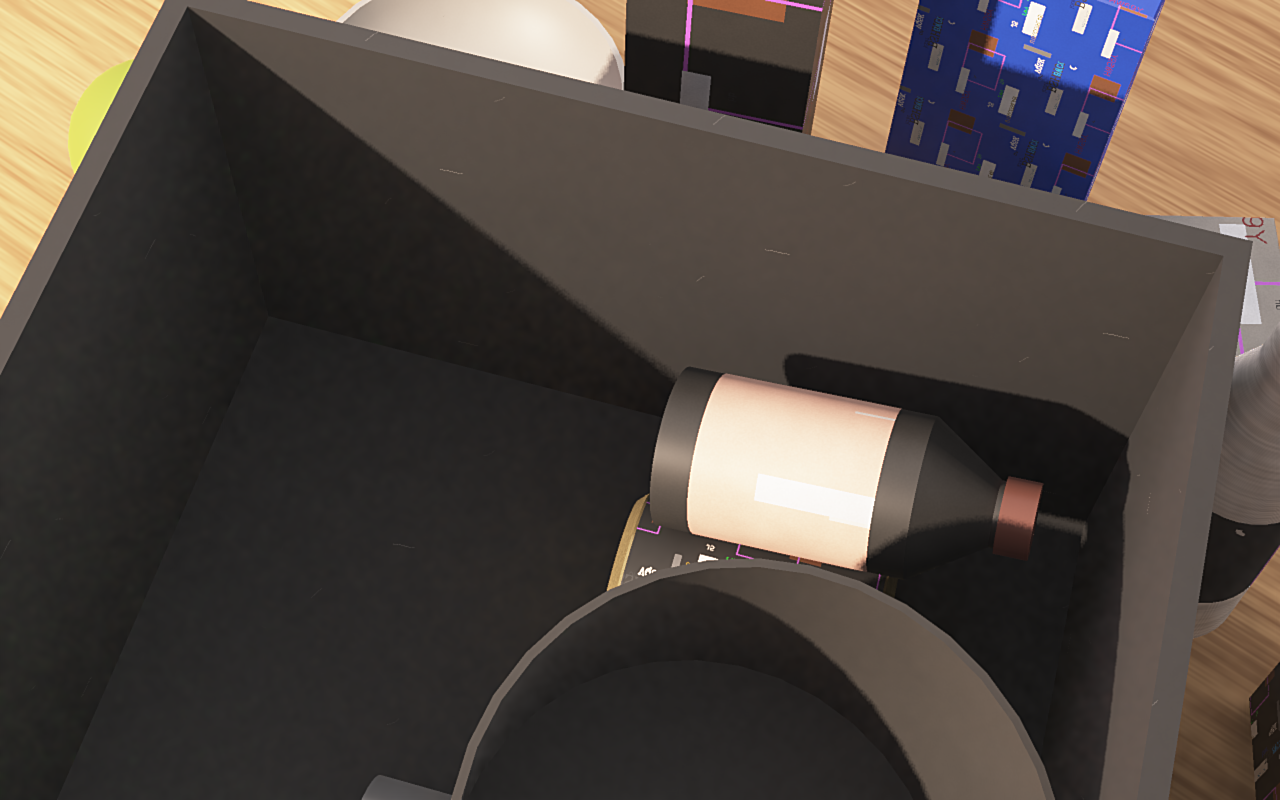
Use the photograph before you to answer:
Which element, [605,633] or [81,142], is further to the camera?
[81,142]

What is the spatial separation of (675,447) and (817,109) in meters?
0.30

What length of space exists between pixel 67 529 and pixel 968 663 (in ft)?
1.10

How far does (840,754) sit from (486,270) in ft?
0.81

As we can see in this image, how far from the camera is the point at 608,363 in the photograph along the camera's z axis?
2.836 feet

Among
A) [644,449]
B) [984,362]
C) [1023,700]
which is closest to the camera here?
[984,362]

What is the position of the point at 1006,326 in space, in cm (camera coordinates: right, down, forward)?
(14.0, -2.8, 75.6)

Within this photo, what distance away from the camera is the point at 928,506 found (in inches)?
28.58

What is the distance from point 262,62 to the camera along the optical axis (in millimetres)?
742

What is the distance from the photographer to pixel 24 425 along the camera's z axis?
0.68m

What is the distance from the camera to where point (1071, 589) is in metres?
0.86

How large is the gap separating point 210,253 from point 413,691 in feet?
0.66

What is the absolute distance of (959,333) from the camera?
769 mm

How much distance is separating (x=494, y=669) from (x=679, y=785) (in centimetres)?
12.6

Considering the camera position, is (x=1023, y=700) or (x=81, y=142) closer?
(x=1023, y=700)

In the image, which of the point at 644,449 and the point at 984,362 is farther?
the point at 644,449

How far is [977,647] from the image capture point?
2.766ft

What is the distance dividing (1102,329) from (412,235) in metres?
0.28

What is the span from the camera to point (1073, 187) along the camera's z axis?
2.930 feet

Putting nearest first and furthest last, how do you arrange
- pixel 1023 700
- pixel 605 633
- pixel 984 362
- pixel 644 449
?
1. pixel 605 633
2. pixel 984 362
3. pixel 1023 700
4. pixel 644 449

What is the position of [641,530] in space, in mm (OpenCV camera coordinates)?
(1, 52, 784)

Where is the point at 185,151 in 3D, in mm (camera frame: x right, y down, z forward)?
(-175, -95, 759)

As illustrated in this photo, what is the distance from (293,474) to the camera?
0.87 m
